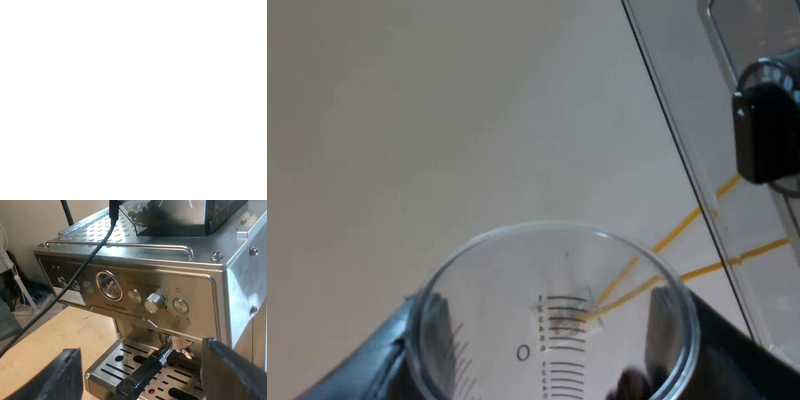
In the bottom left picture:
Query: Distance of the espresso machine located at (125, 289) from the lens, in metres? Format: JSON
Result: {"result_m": 0.307}
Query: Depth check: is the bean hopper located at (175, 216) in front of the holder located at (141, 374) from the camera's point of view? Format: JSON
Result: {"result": true}
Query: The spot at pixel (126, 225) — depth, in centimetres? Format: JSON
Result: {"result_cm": 38.0}
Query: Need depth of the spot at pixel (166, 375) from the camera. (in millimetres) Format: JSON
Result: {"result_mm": 485}
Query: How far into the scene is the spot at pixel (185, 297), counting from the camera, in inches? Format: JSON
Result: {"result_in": 10.1}
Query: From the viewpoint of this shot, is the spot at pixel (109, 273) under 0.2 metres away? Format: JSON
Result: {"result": false}
